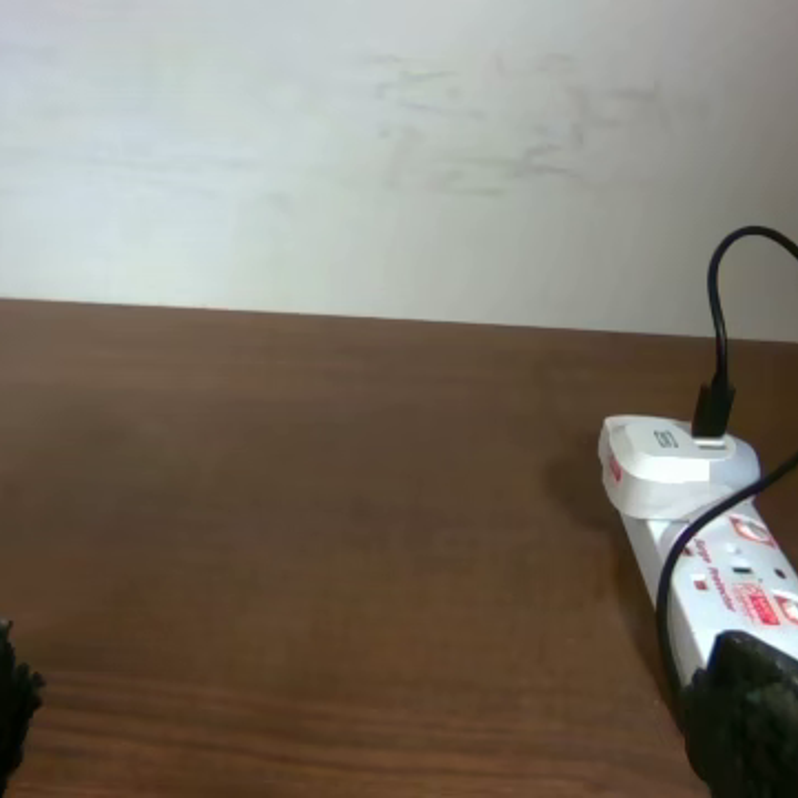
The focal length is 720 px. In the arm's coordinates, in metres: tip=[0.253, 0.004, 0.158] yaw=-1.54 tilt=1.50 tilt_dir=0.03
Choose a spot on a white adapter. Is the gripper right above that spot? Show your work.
White adapter: pixel (672, 473)
Where the gripper would land: below the picture
Gap right in the picture ≈ 0.150 m
Gap up in the picture ≈ 0.217 m
Picture right, in the arm's axes = (cos(yaw), sin(yaw)) = (cos(-1.54), sin(-1.54)) = (0.031, -1.000)
Picture up, in the arm's axes = (-sin(yaw), cos(yaw)) = (1.000, 0.031)
Move = gap right * picture right + gap up * picture up = 0.150 * (0.031, -1.000) + 0.217 * (1.000, 0.031) = (0.222, -0.143) m
Target = tip + move = (0.253, 0.004) + (0.222, -0.143) = (0.475, -0.139) m
Distance to move = sqrt(0.222^2 + (-0.143)^2) = 0.264 m
Lined up (within 0.02 m)? 0.264 >= 0.02, so no
